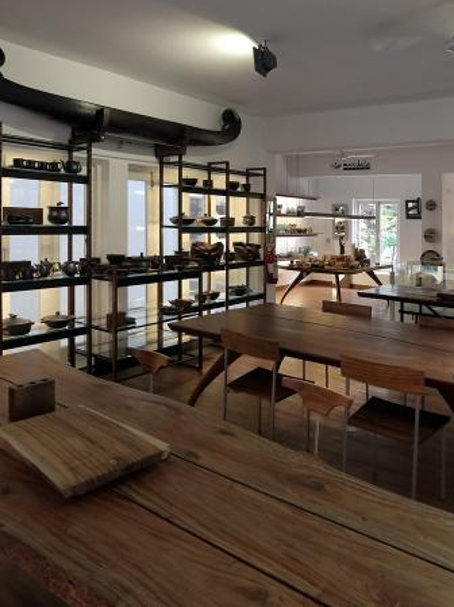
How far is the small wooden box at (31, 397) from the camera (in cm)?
181.6
